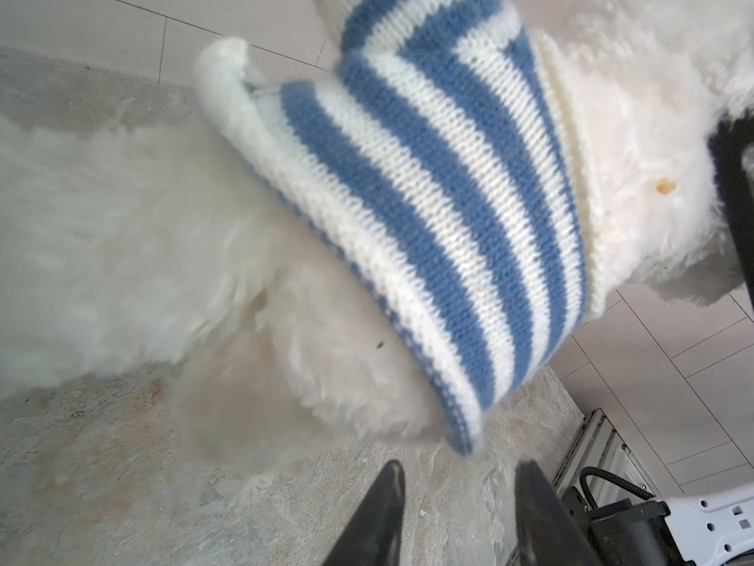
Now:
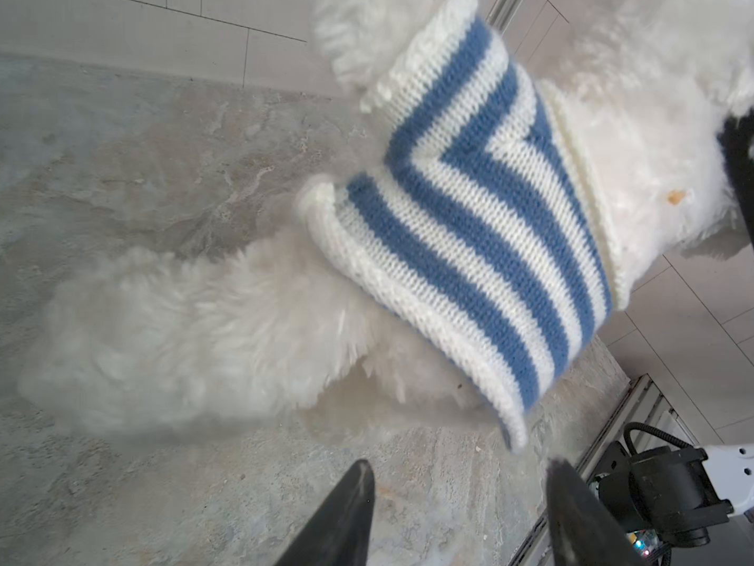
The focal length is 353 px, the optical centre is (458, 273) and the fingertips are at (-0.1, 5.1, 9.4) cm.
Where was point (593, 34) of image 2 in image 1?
[587, 8]
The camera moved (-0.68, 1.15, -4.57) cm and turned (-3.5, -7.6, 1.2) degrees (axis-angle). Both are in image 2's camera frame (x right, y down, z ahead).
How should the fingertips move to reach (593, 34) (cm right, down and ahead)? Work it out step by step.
Match in image 1: (587, 8)
Lens distortion: small
Corrected for the turn = (587, 8) rotated by (3.5, 7.6, -1.2) degrees = (645, -49)
Disparity in y = -49 - 34 = -83 px
Pixels from centre = -49 - 273 = -322 px
Depth = (focal length · move down - pixels from centre · move ahead) / disparity = (353 · 1.15 - (-322) · (-4.57)) / (-83) = (405.95 - 1471.54) / (-83) = -1065.59 / (-83) = 12.8 cm
Right of the camera ≈ 4.9 cm
Down from the camera ≈ -8.1 cm
From the fingertips = (right, down, depth) - fingertips = (4.9, -8.1, 12.8) - (-0.1, 5.1, 9.4) = (5.0, -13.2, 3.4) cm
If I closed now, would that point be between the fingertips? no
